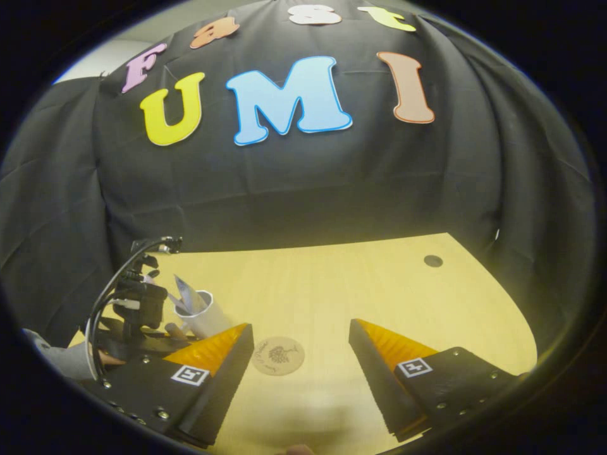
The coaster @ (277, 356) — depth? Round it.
~0.27 meters.
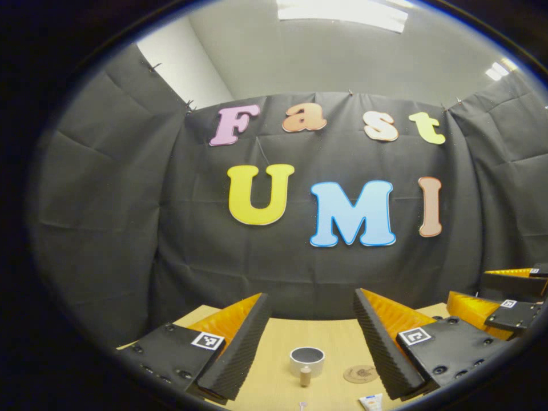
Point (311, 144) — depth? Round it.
~0.75 meters.
